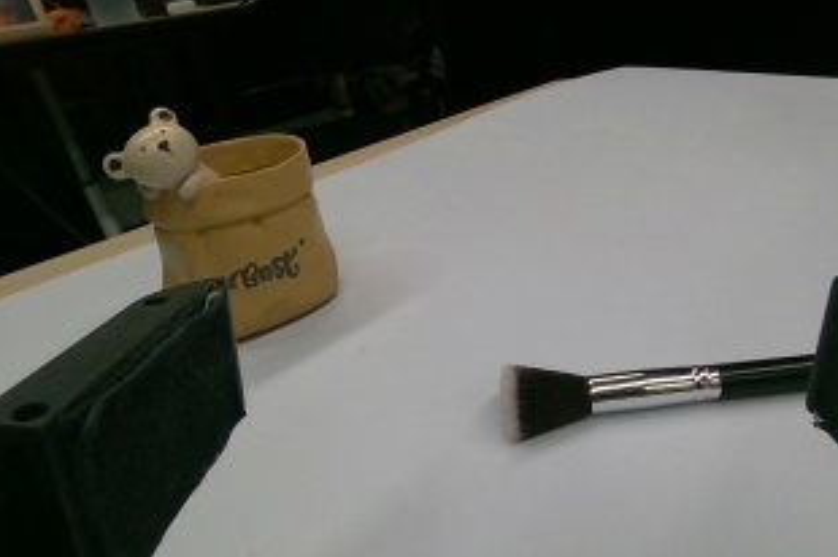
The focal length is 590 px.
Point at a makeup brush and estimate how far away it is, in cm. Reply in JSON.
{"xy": [552, 398], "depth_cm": 20.8}
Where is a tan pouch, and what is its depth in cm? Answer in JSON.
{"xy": [241, 236], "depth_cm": 25.7}
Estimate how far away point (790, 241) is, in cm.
31.1
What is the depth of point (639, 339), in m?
0.251
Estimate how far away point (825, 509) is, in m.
0.173
